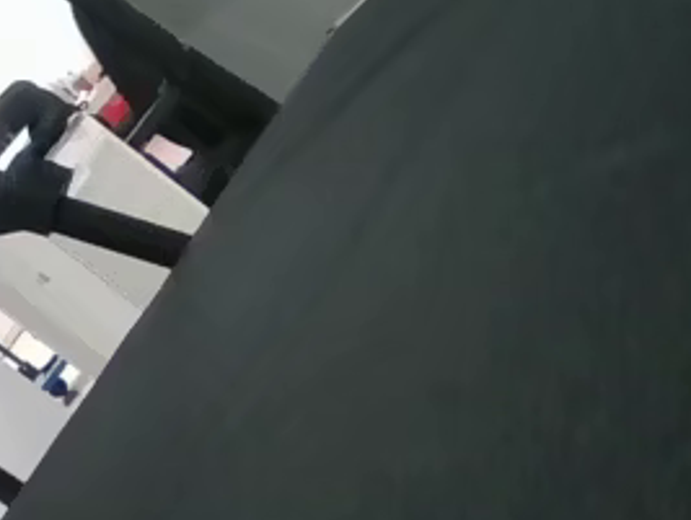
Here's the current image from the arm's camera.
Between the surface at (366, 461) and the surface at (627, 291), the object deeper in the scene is the surface at (366, 461).
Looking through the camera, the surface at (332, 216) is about 47.7 cm away.
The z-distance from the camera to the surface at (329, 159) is 54.9 cm.
